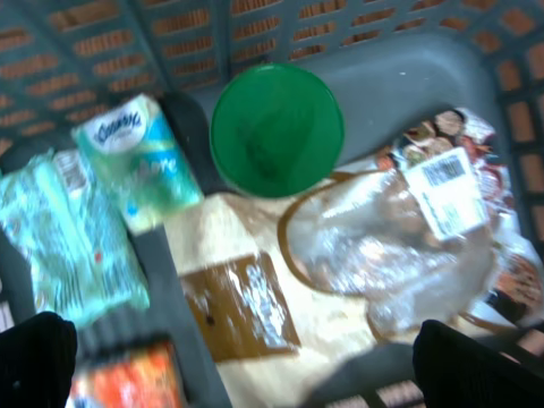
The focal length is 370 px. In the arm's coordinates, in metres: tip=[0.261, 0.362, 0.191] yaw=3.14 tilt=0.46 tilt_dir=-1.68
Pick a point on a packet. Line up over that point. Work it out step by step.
Packet: pixel (129, 147)
Going straight down, the gripper lands at: (227, 257)
Error right in the picture ≈ -0.059 m
Error up in the picture ≈ 0.068 m
Picture right, in the arm's axes = (cos(yaw), sin(yaw)) = (cos(3.14), sin(3.14)) = (-1.000, 0.002)
Picture up, in the arm's axes = (-sin(yaw), cos(yaw)) = (-0.002, -1.000)
Move = error right × picture right + error up × picture up = -0.059 × (-1.000, 0.002) + 0.068 × (-0.002, -1.000) = (0.059, -0.068) m
Goal = tip + move = (0.261, 0.362) + (0.059, -0.068) = (0.320, 0.294) m
Length of the move = √(0.059² + (-0.068)²) = 0.090 m
Lined up to begin with (within 0.02 m)? 0.090 ≥ 0.02, so no
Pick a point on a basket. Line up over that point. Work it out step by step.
Basket: pixel (1, 69)
Going straight down, the gripper lands at: (227, 257)
Error right in the picture ≈ -0.101 m
Error up in the picture ≈ 0.093 m
Picture right, in the arm's axes = (cos(yaw), sin(yaw)) = (cos(3.14), sin(3.14)) = (-1.000, 0.002)
Picture up, in the arm's axes = (-sin(yaw), cos(yaw)) = (-0.002, -1.000)
Move = error right × picture right + error up × picture up = -0.101 × (-1.000, 0.002) + 0.093 × (-0.002, -1.000) = (0.101, -0.093) m
Goal = tip + move = (0.261, 0.362) + (0.101, -0.093) = (0.362, 0.269) m
Length of the move = √(0.101² + (-0.093)²) = 0.137 m
Lined up to begin with (within 0.02 m)? 0.137 ≥ 0.02, so no
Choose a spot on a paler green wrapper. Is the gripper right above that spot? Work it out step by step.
Paler green wrapper: pixel (56, 214)
Going straight down, the gripper lands at: (227, 257)
Error right in the picture ≈ -0.110 m
Error up in the picture ≈ 0.027 m
Picture right, in the arm's axes = (cos(yaw), sin(yaw)) = (cos(3.14), sin(3.14)) = (-1.000, 0.002)
Picture up, in the arm's axes = (-sin(yaw), cos(yaw)) = (-0.002, -1.000)
Move = error right × picture right + error up × picture up = -0.110 × (-1.000, 0.002) + 0.027 × (-0.002, -1.000) = (0.110, -0.027) m
Goal = tip + move = (0.261, 0.362) + (0.110, -0.027) = (0.371, 0.335) m
Length of the move = √(0.110² + (-0.027)²) = 0.113 m
Lined up (within 0.02 m)? 0.113 ≥ 0.02, so no
